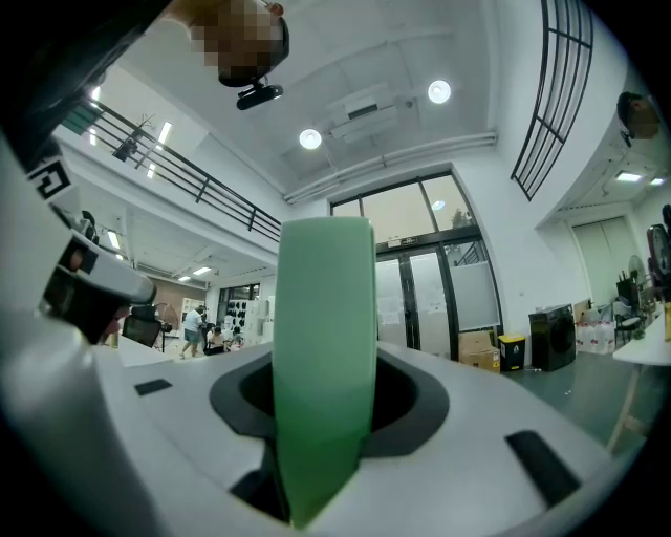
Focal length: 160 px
Comparing how far the surface at column 393, row 322 and the surface at column 396, row 181 are from the camera, the nearer is the surface at column 393, row 322.
The distance between the lens and the surface at column 285, row 203 is 454 centimetres.
The surface at column 215, row 263 sits 389 centimetres from the camera.
Comparing the surface at column 275, row 244 with the surface at column 237, row 340, the object at greater depth is the surface at column 237, row 340.
